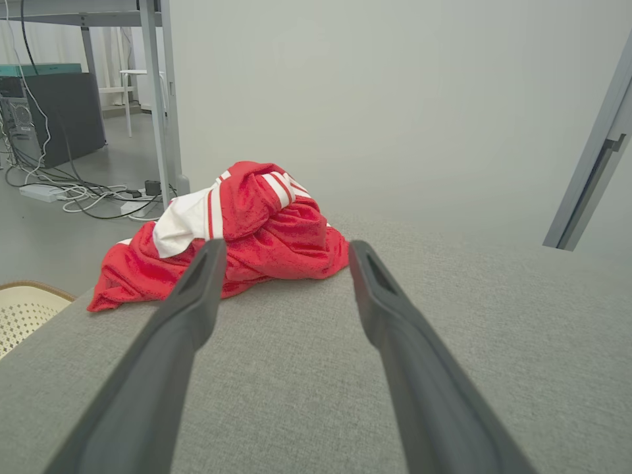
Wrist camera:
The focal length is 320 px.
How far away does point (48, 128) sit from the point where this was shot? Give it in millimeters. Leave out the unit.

1444

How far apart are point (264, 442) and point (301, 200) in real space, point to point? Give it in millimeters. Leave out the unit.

206

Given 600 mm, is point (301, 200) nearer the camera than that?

Yep

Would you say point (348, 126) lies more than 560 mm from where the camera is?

Yep

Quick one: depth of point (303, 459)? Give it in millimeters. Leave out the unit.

198

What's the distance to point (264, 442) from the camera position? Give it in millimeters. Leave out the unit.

205

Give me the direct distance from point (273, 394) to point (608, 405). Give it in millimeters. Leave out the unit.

238

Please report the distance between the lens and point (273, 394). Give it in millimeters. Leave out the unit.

230

